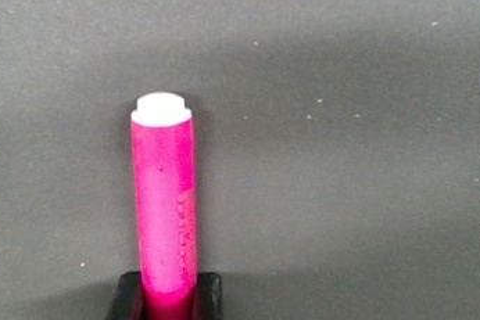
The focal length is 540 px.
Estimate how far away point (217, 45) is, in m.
0.140
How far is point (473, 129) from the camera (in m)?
0.145
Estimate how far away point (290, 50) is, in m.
0.140
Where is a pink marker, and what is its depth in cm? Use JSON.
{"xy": [163, 137], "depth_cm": 13.1}
